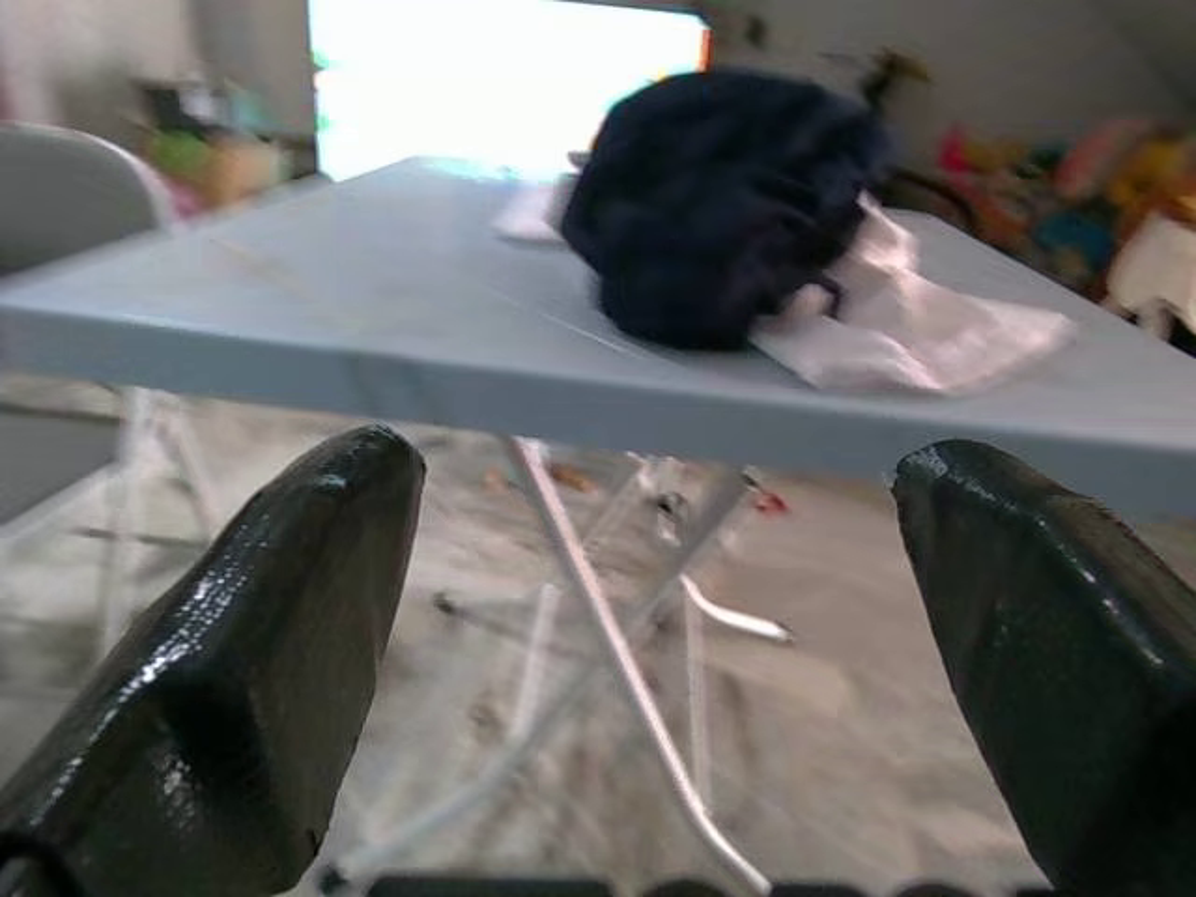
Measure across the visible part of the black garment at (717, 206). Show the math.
True size ≈ 15.2 cm
Edges: (593, 149), (834, 261)
Size in the image = sqrt((834 - 593)^2 + (261 - 149)^2) = 266 px
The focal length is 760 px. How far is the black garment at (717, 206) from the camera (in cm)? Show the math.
Depth = focal length * true size / size in the image = 760 * 15.2 / 266 = 43.4 cm
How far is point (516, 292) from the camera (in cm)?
45.6
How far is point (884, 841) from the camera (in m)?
0.98
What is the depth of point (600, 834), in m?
0.96
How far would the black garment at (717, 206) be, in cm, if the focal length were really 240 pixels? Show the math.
Depth = focal length * true size / size in the image = 240 * 15.2 / 266 = 13.7 cm
